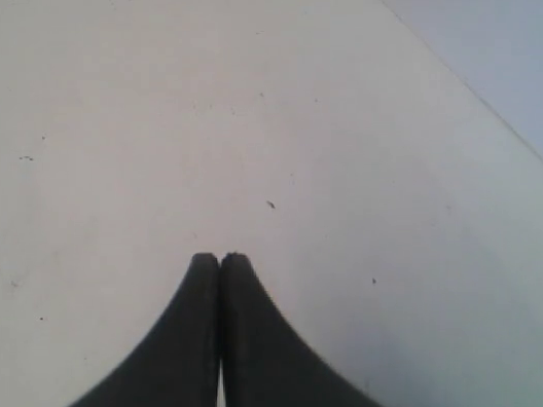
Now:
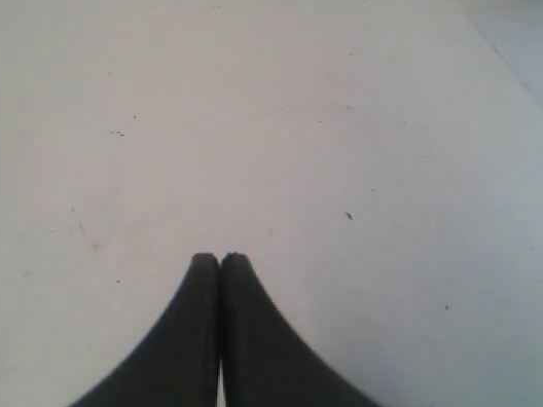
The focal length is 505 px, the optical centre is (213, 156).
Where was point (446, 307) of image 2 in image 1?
[374, 282]
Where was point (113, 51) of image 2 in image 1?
[14, 70]
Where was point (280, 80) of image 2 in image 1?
[190, 75]
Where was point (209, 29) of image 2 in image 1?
[112, 32]
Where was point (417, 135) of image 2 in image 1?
[329, 111]
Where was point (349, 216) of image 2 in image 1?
[271, 205]
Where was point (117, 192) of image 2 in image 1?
[32, 222]
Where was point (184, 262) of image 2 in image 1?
[109, 284]
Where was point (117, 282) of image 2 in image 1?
[40, 318]
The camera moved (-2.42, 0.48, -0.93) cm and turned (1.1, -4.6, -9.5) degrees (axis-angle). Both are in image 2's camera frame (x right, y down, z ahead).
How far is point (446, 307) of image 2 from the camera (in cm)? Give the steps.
Match in image 1: (374, 282)
Lens distortion: small
Without the rotation = (374, 282) rotated by (-1.1, 4.6, 9.5) degrees = (396, 325)
Parallax in x = 396 − 446 = -50 px
Pixels from centre = 396 − 213 = 183 px
Depth = (focal length × move right − pixels from centre × move ahead) ÷ parallax = (505 × (-2.42) − 183 × (-0.93)) ÷ (-50) = (-1222.1 − (-170.19)) ÷ (-50) = -1051.91 ÷ (-50) = 21.0 cm
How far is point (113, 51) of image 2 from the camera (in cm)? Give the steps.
Match in image 1: (14, 70)
Lens distortion: small
Without the rotation = (14, 70) rotated by (-1.1, 4.6, 9.5) degrees = (75, 55)
Parallax in x = 75 − 113 = -38 px
Pixels from centre = 75 − 213 = -138 px
Depth = (focal length × move right − pixels from centre × move ahead) ÷ parallax = (505 × (-2.42) − (-138) × (-0.93)) ÷ (-38) = (-1222.1 − 128.34) ÷ (-38) = -1350.44 ÷ (-38) = 35.5 cm
